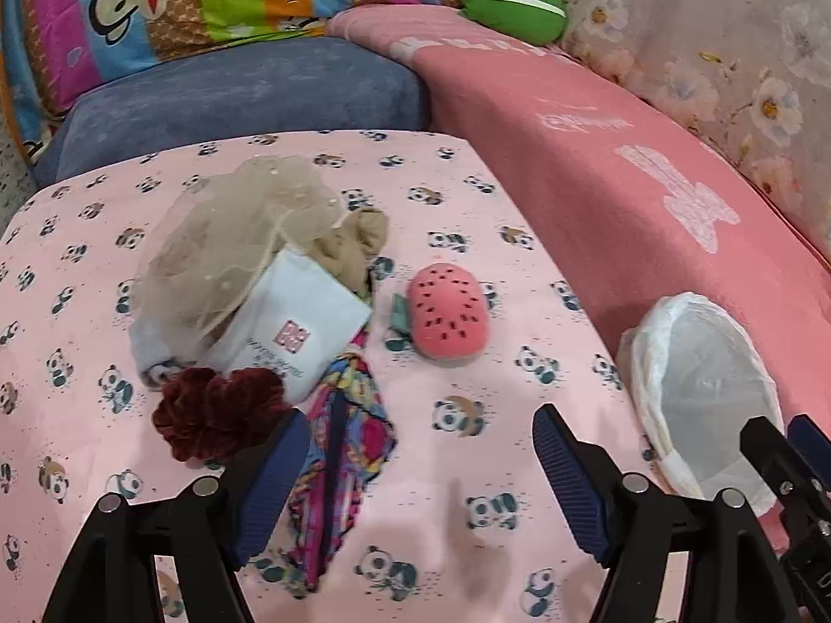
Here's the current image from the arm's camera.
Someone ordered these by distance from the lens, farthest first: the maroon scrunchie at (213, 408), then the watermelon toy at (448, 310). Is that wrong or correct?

Wrong

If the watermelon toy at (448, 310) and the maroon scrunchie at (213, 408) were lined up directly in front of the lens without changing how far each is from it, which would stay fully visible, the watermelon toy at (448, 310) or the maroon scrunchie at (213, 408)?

The maroon scrunchie

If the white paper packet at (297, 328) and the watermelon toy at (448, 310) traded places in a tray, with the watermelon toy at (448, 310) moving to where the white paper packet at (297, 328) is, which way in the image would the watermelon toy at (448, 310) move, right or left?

Left

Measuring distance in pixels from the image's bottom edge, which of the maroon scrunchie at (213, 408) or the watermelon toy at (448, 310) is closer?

The maroon scrunchie

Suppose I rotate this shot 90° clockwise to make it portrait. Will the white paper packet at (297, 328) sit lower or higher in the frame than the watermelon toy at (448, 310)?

Higher

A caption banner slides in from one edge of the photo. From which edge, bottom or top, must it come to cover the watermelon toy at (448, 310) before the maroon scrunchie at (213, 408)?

Top

